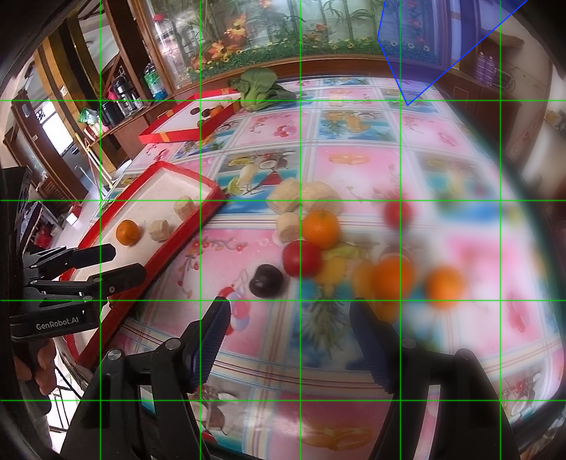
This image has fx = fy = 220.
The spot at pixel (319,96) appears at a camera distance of 41.9 cm.
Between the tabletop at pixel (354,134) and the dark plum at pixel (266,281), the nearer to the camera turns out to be the dark plum.
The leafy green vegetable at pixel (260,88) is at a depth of 37.8 cm.
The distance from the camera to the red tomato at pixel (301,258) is 17.0 cm.
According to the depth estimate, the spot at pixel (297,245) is 17.6 cm from the camera.
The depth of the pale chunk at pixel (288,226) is 19.3 cm.
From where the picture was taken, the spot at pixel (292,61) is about 90.8 cm away.
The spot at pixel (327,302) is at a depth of 17.2 cm.
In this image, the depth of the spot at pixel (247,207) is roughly 24.8 cm.
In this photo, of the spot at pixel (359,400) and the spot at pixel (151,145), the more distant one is the spot at pixel (151,145).
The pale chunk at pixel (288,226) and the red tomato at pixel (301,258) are 3.7 cm apart.
